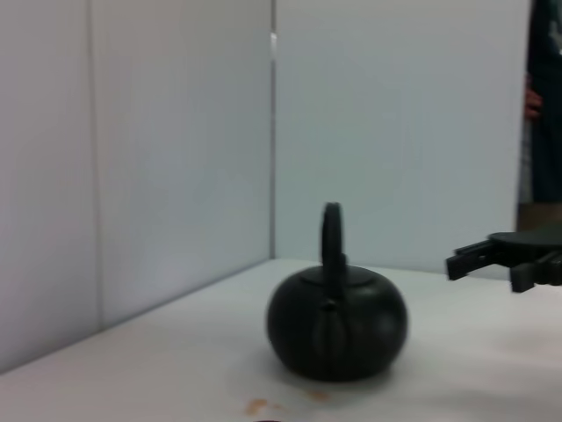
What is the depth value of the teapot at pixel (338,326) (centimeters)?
Estimated at 44.9 cm.
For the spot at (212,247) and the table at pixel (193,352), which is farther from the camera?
The spot at (212,247) is further away.
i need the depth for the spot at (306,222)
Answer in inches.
37.5 in.
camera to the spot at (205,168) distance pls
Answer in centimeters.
It's about 78.8 cm away.
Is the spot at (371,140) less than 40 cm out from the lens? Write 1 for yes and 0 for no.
0
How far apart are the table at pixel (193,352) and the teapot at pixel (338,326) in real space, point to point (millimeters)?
Roughly 181 mm.
